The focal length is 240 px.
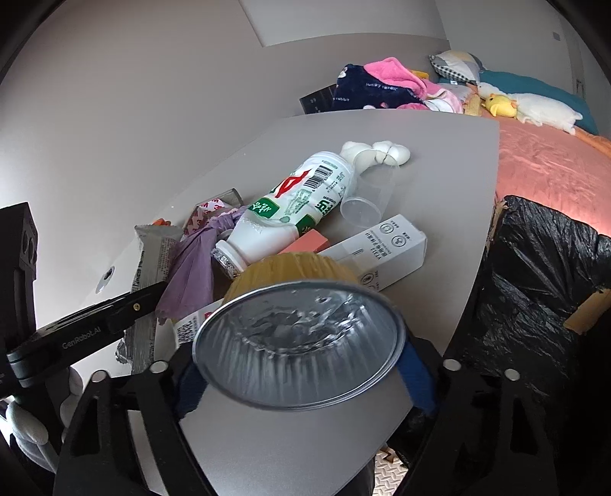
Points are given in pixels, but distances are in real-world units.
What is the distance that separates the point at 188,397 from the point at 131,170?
44.2 cm

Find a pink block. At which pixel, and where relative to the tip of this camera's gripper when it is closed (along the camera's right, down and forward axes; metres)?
(309, 242), offset (0.001, -0.046, 0.030)

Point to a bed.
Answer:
(554, 164)

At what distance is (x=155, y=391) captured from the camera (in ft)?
0.185

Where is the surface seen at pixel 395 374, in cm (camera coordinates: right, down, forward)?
(4.5, 6.0, 10.2)

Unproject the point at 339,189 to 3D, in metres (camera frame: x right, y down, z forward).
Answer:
(0.028, -0.056, 0.185)

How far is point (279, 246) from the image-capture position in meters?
0.162

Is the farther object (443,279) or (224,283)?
(224,283)

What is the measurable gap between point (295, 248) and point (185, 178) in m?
0.388

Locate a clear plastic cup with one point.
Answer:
[366,198]

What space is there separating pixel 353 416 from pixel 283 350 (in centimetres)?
4.9

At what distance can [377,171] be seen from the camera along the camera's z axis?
222 millimetres

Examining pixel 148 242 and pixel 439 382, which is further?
pixel 148 242

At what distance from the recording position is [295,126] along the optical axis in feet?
1.478

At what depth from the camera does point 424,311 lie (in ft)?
0.387

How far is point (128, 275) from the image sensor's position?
28.4 centimetres

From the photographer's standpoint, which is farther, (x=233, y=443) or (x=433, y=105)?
(x=433, y=105)

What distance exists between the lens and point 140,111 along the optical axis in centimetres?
29.4

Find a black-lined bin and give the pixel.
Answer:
(542, 274)

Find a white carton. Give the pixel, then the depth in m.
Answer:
(385, 247), 0.124 m

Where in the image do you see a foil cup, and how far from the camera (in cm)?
(298, 336), 10.5 cm

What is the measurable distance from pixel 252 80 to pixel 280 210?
0.460 m

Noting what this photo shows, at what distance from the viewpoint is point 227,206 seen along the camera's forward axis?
247mm
